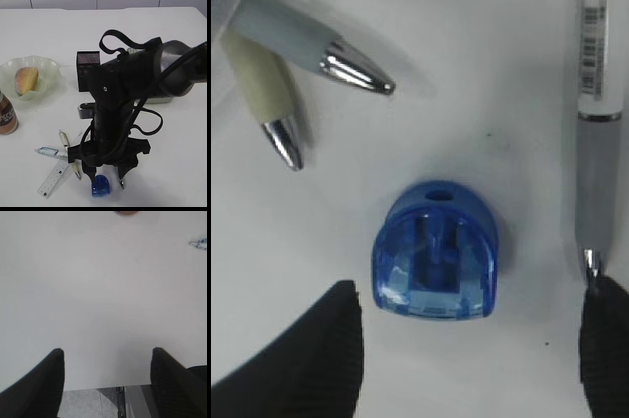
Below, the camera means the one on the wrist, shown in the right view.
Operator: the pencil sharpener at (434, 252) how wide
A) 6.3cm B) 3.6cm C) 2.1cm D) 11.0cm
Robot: B)
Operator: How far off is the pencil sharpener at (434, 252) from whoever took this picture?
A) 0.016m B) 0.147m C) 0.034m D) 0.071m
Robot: B)
